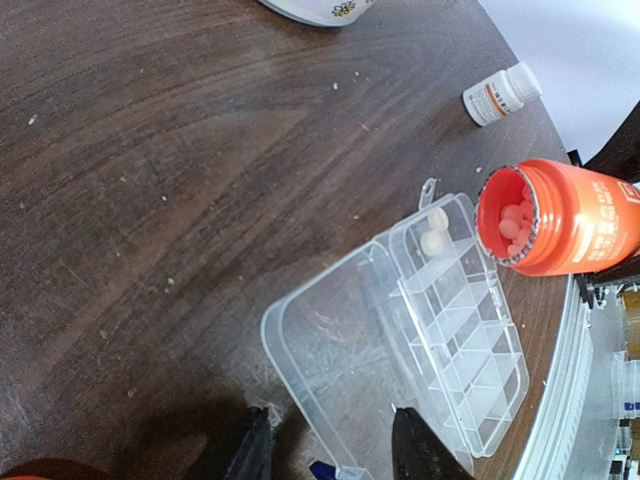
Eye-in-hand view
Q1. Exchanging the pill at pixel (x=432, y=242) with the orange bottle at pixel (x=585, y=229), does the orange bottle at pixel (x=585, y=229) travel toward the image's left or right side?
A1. left

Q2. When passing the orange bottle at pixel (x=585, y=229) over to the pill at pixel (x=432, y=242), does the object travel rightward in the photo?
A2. no

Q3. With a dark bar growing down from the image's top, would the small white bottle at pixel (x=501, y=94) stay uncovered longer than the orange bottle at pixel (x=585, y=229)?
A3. no

